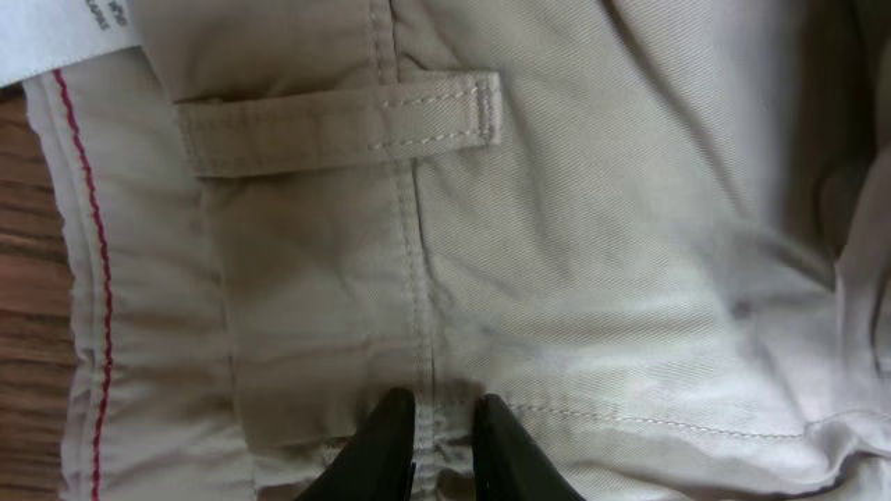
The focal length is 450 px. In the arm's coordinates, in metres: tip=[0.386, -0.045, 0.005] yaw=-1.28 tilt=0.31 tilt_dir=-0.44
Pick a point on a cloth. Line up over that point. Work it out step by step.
Cloth: pixel (604, 259)
Spot straight below the gripper: (441, 409)
Offset right in the image ≈ 0.032 m
Offset up in the image ≈ 0.033 m
Image right, in the arm's axes = (cos(yaw), sin(yaw)) = (cos(-1.28), sin(-1.28)) = (0.287, -0.958)
Image up, in the arm's axes = (-sin(yaw), cos(yaw)) = (0.958, 0.287)
Move = offset right × image right + offset up × image up = 0.032 × (0.287, -0.958) + 0.033 × (0.958, 0.287) = (0.041, -0.021) m
New position = tip + move = (0.386, -0.045) + (0.041, -0.021) = (0.427, -0.066) m
Distance to move = √(0.041² + (-0.021)²) = 0.046 m
Lined up before moving (within 0.02 m)? 0.046 ≥ 0.02, so no
